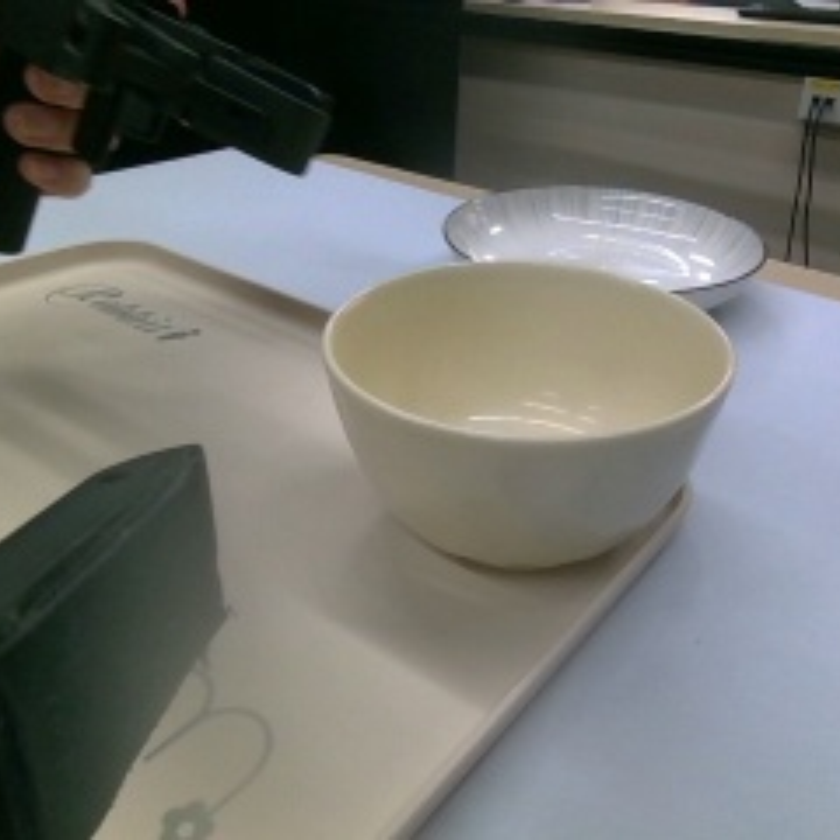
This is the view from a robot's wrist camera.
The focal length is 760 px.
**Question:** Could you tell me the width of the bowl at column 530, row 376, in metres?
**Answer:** 0.104m

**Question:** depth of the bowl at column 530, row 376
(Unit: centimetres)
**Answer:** 29.6cm

